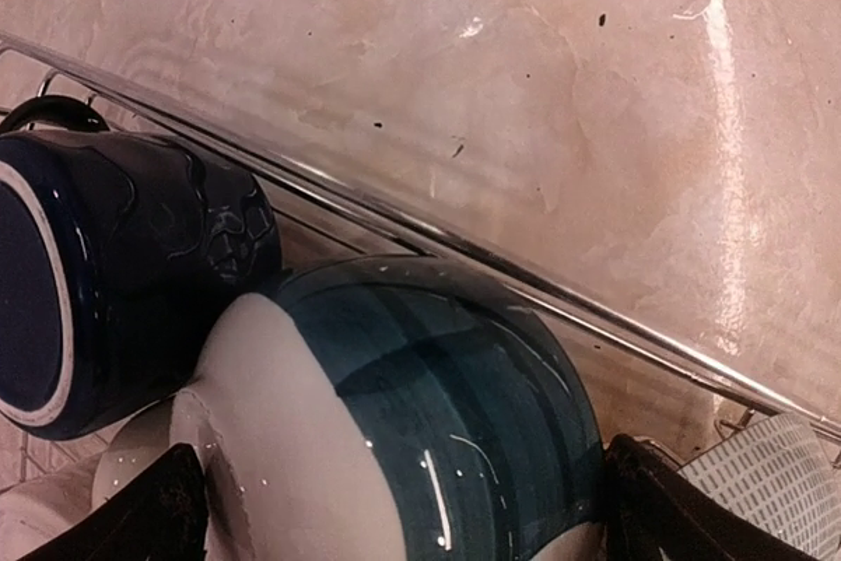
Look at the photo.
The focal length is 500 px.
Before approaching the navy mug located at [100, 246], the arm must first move 6.5 cm left and 4.2 cm up.
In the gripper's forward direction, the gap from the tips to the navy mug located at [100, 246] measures 2.1 cm.
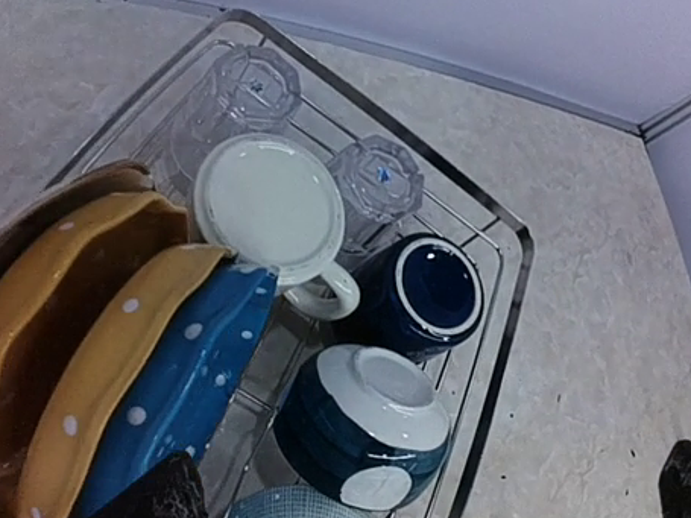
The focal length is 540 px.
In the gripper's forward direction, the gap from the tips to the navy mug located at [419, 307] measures 22.3 cm.
